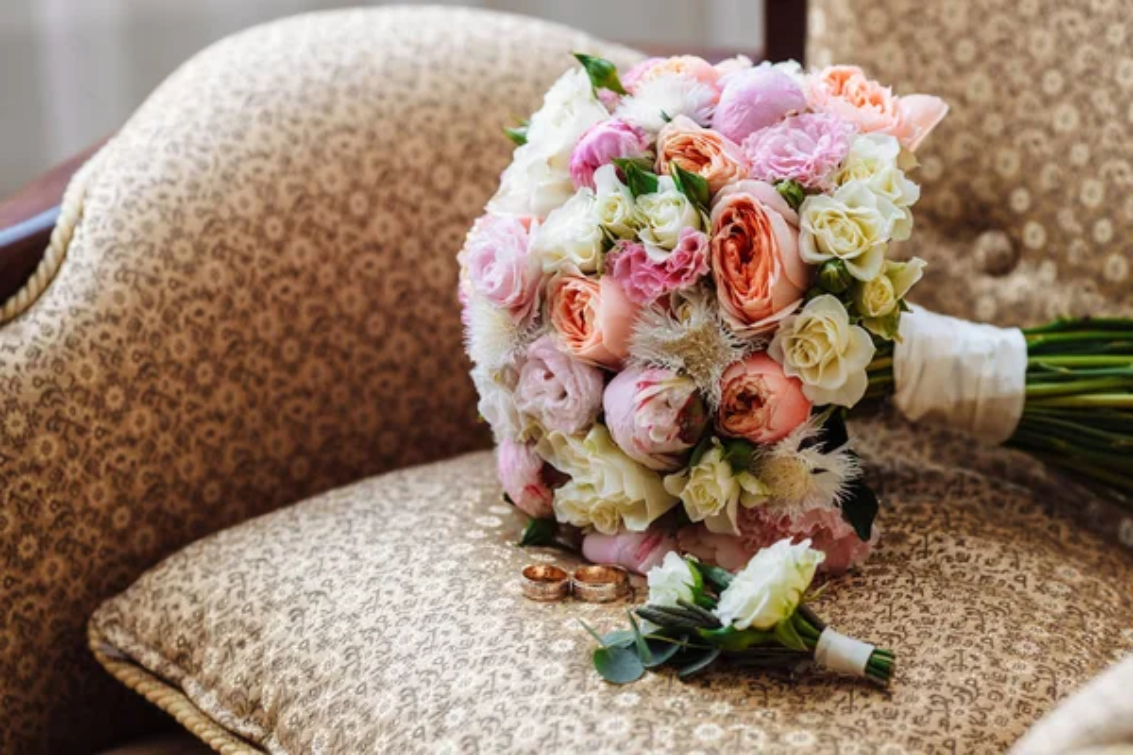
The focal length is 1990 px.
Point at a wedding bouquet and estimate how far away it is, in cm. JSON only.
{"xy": [693, 304], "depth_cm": 79.8}
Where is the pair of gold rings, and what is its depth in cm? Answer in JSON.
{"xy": [574, 582], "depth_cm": 82.6}
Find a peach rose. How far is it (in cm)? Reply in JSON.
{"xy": [756, 257], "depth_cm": 78.3}
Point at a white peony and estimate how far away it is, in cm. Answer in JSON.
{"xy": [548, 150], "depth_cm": 83.7}
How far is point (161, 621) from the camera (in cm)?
88.9
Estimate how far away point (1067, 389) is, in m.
0.90
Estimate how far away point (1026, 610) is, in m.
0.81
